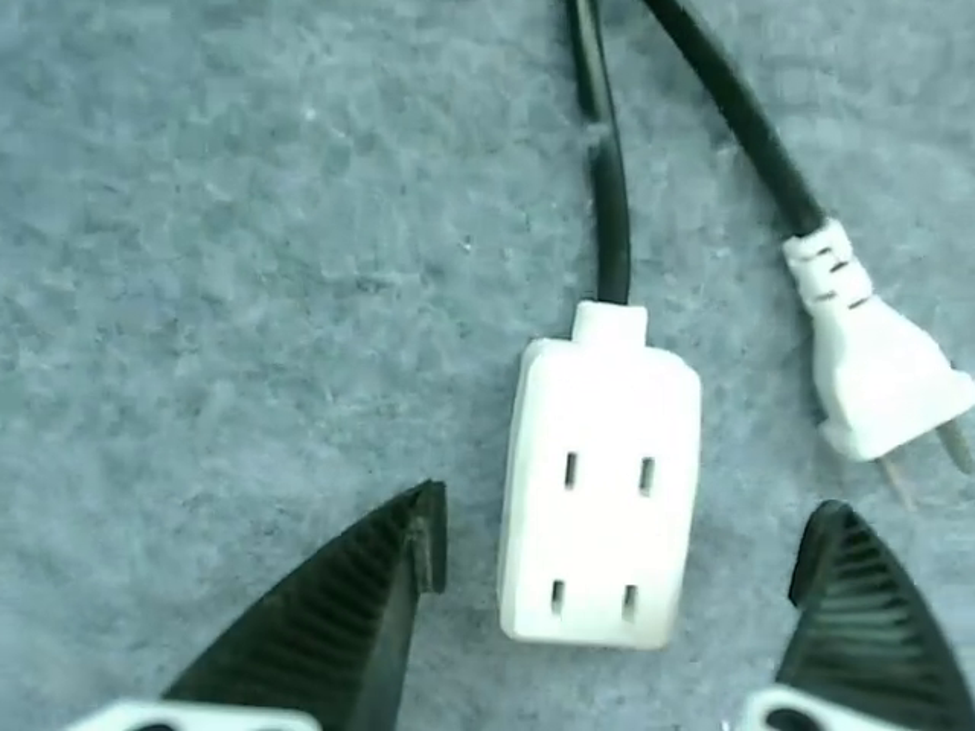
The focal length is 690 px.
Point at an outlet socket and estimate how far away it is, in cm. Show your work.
Pixel: (600, 488)
Edge pixels: (586, 644), (617, 307)
Size in pixels = √((617 − 586)² + (644 − 307)²) = 338 px
Real size ≈ 5.9 cm
Depth = focal length × real size / size in pixels = 690 × 5.9 / 338 = 12.0 cm
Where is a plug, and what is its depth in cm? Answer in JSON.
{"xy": [881, 373], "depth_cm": 12.2}
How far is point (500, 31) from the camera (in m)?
0.113
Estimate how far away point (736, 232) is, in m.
0.124
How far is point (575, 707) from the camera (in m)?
0.155
